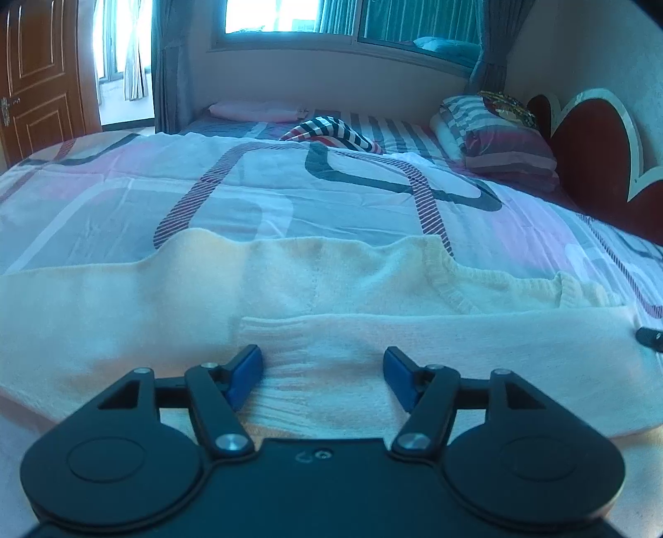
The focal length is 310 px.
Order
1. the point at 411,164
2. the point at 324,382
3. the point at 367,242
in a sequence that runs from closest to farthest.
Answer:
the point at 324,382
the point at 367,242
the point at 411,164

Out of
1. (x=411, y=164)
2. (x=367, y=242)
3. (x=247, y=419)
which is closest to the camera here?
(x=247, y=419)

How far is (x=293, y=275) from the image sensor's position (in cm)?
20.8

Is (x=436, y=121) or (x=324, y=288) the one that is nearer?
(x=324, y=288)

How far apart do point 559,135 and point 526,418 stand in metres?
1.818

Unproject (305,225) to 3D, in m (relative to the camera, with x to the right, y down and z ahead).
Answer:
(-0.016, -0.047, 0.260)

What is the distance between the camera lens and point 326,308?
7.69 inches

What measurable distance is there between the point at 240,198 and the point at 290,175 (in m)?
0.073

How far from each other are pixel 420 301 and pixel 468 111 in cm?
145.4

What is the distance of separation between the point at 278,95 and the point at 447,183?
1.610 meters

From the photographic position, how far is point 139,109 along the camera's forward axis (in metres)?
2.719

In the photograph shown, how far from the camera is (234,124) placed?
132.8cm

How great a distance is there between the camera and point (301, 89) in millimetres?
1554

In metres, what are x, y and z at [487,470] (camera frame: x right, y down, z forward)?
(0.033, 0.038, 0.047)

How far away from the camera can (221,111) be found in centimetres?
138.7

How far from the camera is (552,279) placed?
23.9 cm

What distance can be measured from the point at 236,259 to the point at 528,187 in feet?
4.499

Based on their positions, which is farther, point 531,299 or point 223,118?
point 223,118

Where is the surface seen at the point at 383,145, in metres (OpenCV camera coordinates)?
(0.254, -0.584, 1.229)

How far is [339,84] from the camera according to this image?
1536 millimetres

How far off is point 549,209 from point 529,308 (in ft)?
0.881

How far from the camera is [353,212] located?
28.2cm

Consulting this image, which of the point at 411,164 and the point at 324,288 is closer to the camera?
the point at 324,288
